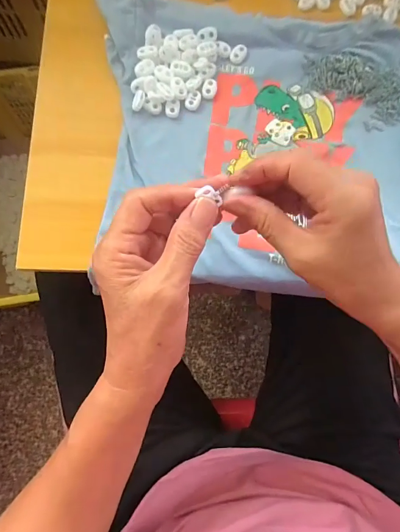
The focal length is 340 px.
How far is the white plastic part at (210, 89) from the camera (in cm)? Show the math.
Edge pixels: (209, 78), (209, 100)
True span ≈ 2.3 cm
Span in pixels = 100 - 78 = 22 px
Depth = focal length × true span / span in pixels = 340 × 2.3 / 22 = 35.5 cm
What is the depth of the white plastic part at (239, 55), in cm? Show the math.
Edge pixels: (238, 44), (238, 64)
True span ≈ 2.2 cm
Span in pixels = 64 - 44 = 20 px
Depth = focal length × true span / span in pixels = 340 × 2.2 / 20 = 37.4 cm
